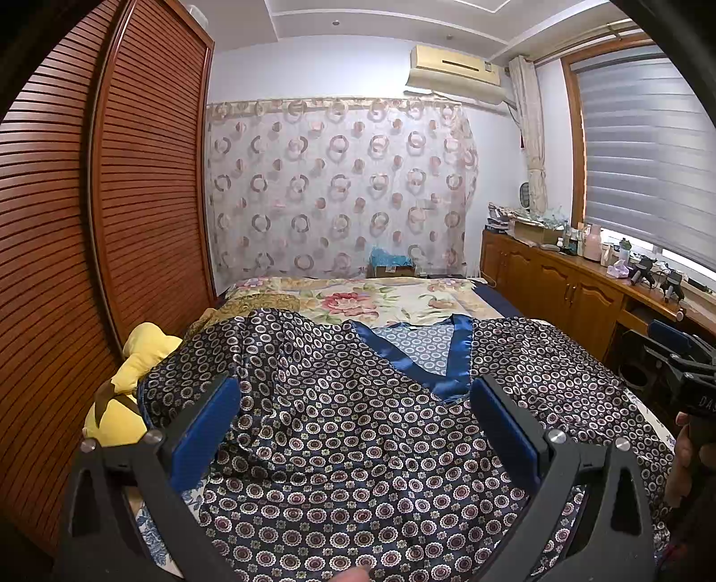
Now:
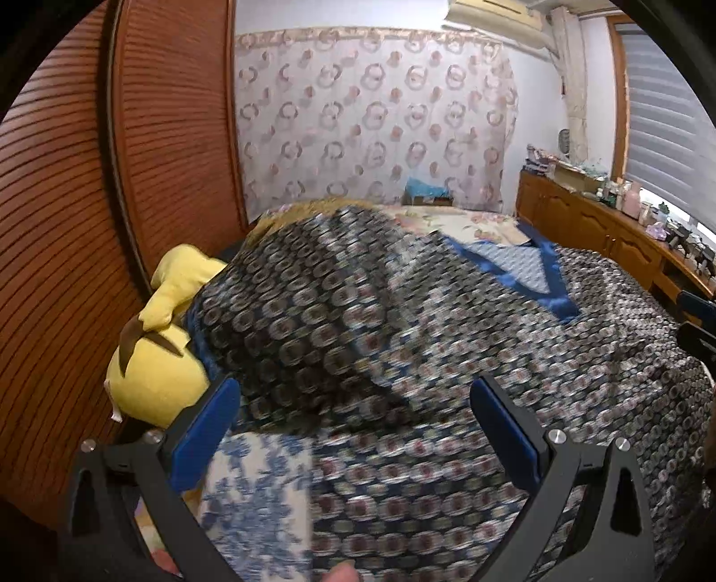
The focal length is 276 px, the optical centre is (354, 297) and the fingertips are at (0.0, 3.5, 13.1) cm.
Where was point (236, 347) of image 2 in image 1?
[164, 416]
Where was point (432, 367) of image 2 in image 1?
[302, 441]
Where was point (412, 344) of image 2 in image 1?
[280, 424]
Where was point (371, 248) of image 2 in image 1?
[266, 347]
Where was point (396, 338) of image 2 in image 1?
[266, 419]
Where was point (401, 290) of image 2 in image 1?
[292, 380]
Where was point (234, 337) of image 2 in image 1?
[163, 409]
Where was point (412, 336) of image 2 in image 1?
[280, 418]
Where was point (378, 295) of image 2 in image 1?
[256, 387]
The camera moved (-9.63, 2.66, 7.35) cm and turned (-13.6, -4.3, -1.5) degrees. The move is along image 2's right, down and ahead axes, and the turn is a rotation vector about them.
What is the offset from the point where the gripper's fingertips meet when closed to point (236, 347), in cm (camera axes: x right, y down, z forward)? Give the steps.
In image 1: (164, 416)
Lens distortion: too large to triangulate
Depth by eye ~ 17.8 cm
Right of the camera ~ -8.3 cm
Down from the camera ~ 3.5 cm
From the fingertips = (right, down, depth) - fingertips = (-8.3, 3.5, 17.8) - (0.0, 3.5, 13.1) = (-8.3, 0.0, 4.7) cm
Between the fingers? no
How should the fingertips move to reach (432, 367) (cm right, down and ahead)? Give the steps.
In image 1: (302, 441)
Lens distortion: too large to triangulate
Depth by eye ~ 19.3 cm
Right of the camera ~ 5.7 cm
Down from the camera ~ 5.2 cm
From the fingertips = (right, down, depth) - fingertips = (5.7, 5.2, 19.3) - (0.0, 3.5, 13.1) = (5.7, 1.7, 6.2) cm
Between the fingers? no
